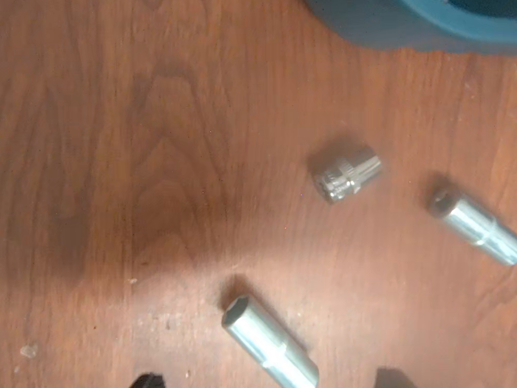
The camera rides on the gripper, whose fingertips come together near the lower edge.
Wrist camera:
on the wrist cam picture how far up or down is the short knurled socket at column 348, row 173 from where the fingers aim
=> up by 2.5 cm
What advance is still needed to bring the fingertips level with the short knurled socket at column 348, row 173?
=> 6.8 cm
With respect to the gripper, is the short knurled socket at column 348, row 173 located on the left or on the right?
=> right
